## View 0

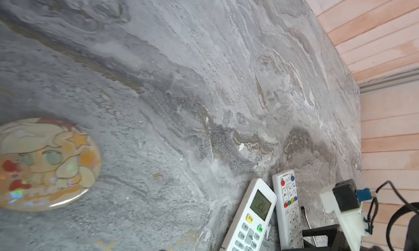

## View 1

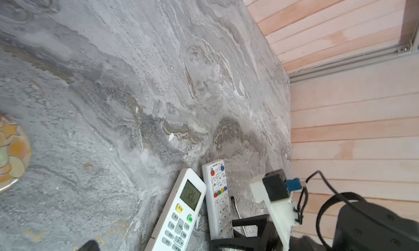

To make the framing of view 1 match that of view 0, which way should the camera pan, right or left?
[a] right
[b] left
b
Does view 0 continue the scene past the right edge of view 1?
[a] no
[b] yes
a
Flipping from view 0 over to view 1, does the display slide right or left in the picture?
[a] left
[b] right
a
